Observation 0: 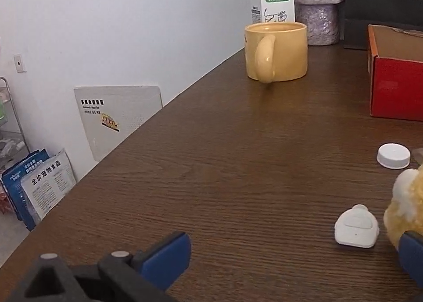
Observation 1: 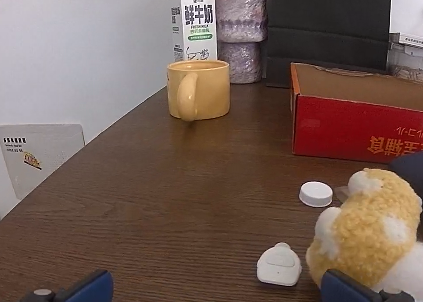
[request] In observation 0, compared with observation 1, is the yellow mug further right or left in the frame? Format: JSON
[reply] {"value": "right"}
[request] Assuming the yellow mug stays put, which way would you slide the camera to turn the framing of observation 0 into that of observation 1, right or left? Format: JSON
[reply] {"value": "right"}
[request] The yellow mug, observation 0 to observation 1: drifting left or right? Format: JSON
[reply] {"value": "left"}
